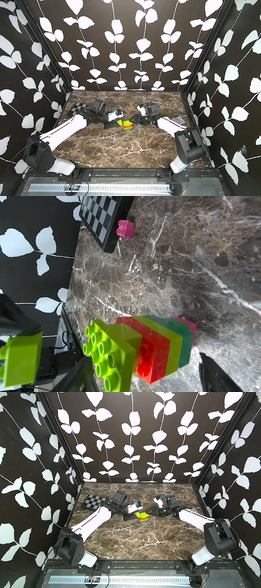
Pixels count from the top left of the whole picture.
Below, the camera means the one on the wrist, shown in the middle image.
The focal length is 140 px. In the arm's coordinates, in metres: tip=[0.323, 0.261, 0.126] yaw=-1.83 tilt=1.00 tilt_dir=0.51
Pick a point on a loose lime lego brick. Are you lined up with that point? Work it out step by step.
Loose lime lego brick: pixel (19, 358)
Spot straight below the gripper: (214, 339)
Offset right in the picture ≈ -0.086 m
Offset up in the picture ≈ -0.005 m
Picture right, in the arm's axes = (cos(yaw), sin(yaw)) = (cos(-1.83), sin(-1.83)) = (-0.256, -0.967)
Picture up, in the arm's axes = (-sin(yaw), cos(yaw)) = (0.967, -0.256)
Move = offset right × picture right + offset up × picture up = -0.086 × (-0.256, -0.967) + (-0.005) × (0.967, -0.256) = (0.017, 0.084) m
New position = tip + move = (0.323, 0.261) + (0.017, 0.084) = (0.340, 0.345) m
Length of the move = √(0.017² + 0.084²) = 0.086 m
Lined up (within 0.02 m)? 0.086 ≥ 0.02, so no
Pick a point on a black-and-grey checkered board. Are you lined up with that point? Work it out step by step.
Black-and-grey checkered board: pixel (104, 210)
Spot straight below the gripper: (214, 339)
Offset right in the picture ≈ -0.236 m
Offset up in the picture ≈ 0.265 m
Picture right, in the arm's axes = (cos(yaw), sin(yaw)) = (cos(-1.83), sin(-1.83)) = (-0.256, -0.967)
Picture up, in the arm's axes = (-sin(yaw), cos(yaw)) = (0.967, -0.256)
Move = offset right × picture right + offset up × picture up = -0.236 × (-0.256, -0.967) + 0.265 × (0.967, -0.256) = (0.317, 0.160) m
New position = tip + move = (0.323, 0.261) + (0.317, 0.160) = (0.640, 0.421) m
Length of the move = √(0.317² + 0.160²) = 0.355 m
Lined up (within 0.02 m)? 0.355 ≥ 0.02, so no
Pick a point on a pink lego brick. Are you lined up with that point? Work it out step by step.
Pink lego brick: pixel (125, 228)
Spot straight below the gripper: (214, 339)
Offset right in the picture ≈ -0.156 m
Offset up in the picture ≈ 0.190 m
Picture right, in the arm's axes = (cos(yaw), sin(yaw)) = (cos(-1.83), sin(-1.83)) = (-0.256, -0.967)
Picture up, in the arm's axes = (-sin(yaw), cos(yaw)) = (0.967, -0.256)
Move = offset right × picture right + offset up × picture up = -0.156 × (-0.256, -0.967) + 0.190 × (0.967, -0.256) = (0.224, 0.102) m
New position = tip + move = (0.323, 0.261) + (0.224, 0.102) = (0.547, 0.363) m
Length of the move = √(0.224² + 0.102²) = 0.246 m
Lined up (within 0.02 m)? 0.246 ≥ 0.02, so no
